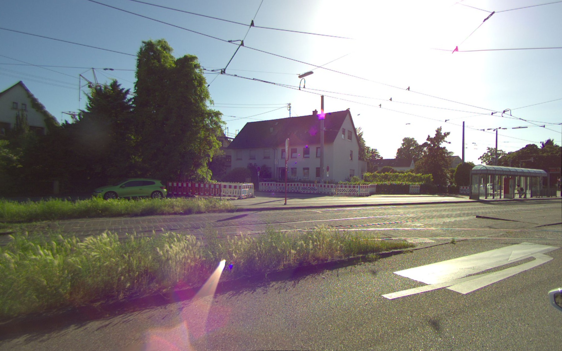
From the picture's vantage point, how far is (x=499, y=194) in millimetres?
28335

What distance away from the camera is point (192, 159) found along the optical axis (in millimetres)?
23182

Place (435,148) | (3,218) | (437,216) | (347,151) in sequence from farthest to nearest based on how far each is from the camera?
(435,148)
(347,151)
(437,216)
(3,218)

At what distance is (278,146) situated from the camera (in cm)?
4370

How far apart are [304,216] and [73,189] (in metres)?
18.2

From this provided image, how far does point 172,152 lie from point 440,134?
42.2m

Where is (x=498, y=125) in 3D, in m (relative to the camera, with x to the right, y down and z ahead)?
(43.53, -10.10, 58.30)

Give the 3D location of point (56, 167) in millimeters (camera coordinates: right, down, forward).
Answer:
(-14677, -610, 18615)

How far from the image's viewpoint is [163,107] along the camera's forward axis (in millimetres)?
21455

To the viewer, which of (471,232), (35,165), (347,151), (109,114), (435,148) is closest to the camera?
(471,232)

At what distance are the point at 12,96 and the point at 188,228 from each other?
31.6 meters

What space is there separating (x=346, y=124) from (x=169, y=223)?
122 feet

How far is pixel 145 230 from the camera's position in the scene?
25.0 ft

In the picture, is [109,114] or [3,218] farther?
[109,114]

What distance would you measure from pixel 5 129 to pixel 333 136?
36.2m

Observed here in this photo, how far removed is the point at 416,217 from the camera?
11.4 m

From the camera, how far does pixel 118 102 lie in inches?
886

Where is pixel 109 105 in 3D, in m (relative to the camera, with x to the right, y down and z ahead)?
(-13.38, -5.33, 22.17)

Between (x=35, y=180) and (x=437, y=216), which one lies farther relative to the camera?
(x=35, y=180)

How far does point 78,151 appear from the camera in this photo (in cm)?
1892

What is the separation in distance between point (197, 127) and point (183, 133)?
1.31m

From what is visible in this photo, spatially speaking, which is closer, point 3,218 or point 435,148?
point 3,218

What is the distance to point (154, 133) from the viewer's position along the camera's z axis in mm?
23475
